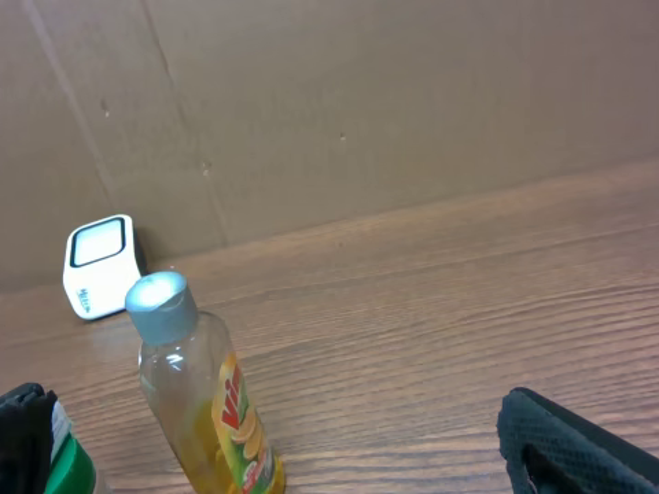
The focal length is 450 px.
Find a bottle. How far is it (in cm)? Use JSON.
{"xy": [191, 379], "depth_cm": 21.9}
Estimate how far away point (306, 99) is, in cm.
56.0
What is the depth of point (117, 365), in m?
0.454
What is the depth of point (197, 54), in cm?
54.4
